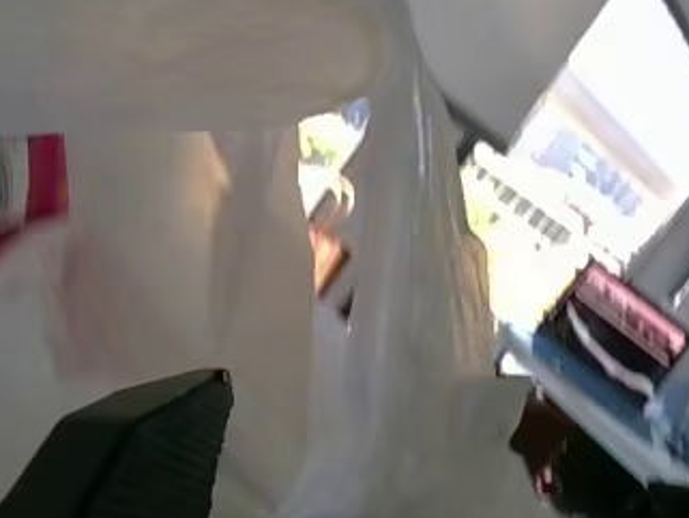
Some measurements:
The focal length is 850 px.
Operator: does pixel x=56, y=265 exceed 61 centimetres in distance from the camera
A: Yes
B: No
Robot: B
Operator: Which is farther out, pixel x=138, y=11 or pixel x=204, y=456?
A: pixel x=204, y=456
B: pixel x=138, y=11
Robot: B
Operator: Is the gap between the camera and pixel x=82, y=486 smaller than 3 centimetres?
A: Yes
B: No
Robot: B
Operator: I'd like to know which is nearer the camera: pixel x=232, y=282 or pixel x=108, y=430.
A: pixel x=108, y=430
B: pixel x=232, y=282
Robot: A
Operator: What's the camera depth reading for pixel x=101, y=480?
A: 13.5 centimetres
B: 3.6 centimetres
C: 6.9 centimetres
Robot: C
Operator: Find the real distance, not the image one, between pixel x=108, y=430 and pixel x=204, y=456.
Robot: 2.2 centimetres
